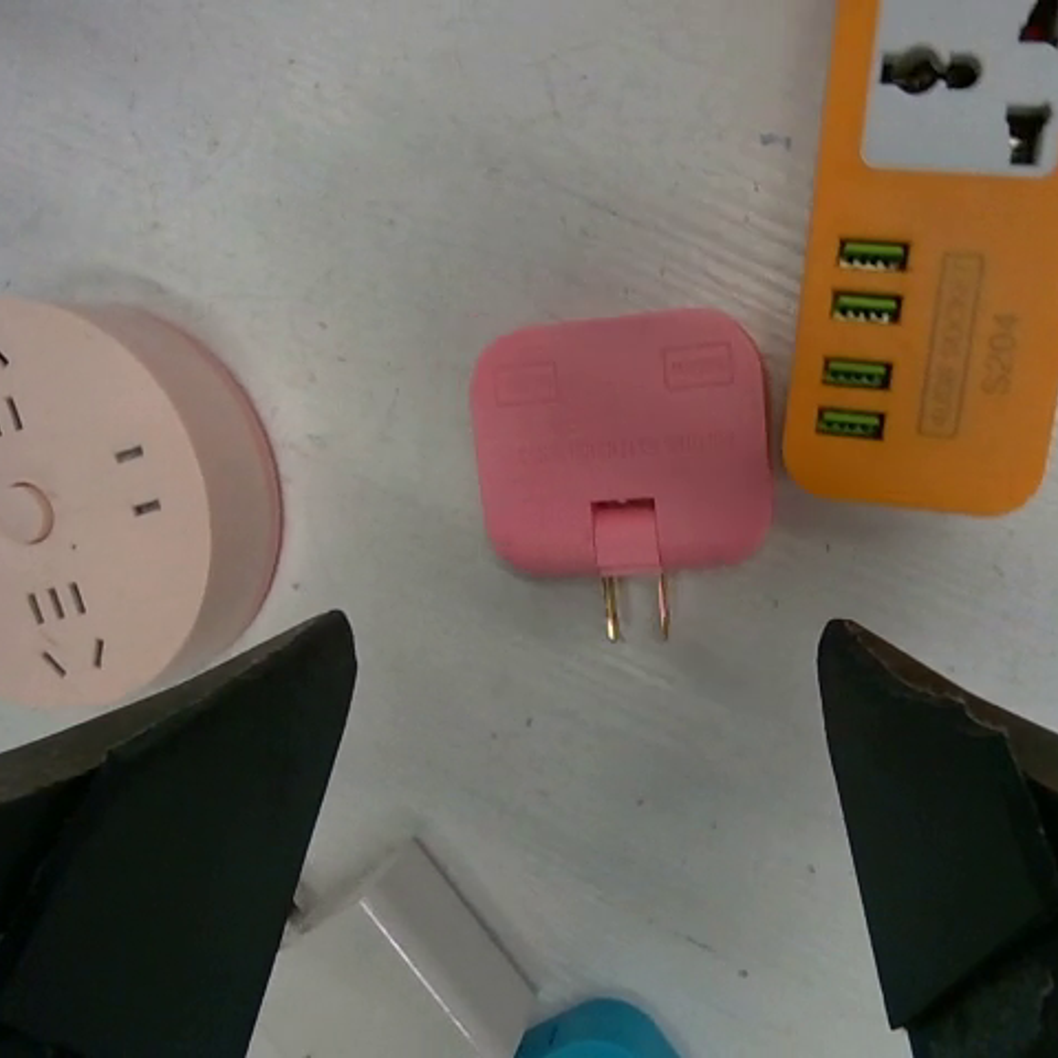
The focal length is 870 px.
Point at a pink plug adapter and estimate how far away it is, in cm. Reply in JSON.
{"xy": [620, 448], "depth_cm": 18.8}
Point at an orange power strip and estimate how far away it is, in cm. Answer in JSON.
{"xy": [951, 243], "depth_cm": 15.5}
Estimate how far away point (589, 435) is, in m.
0.189
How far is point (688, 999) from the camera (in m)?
0.227
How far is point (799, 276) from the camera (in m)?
0.190
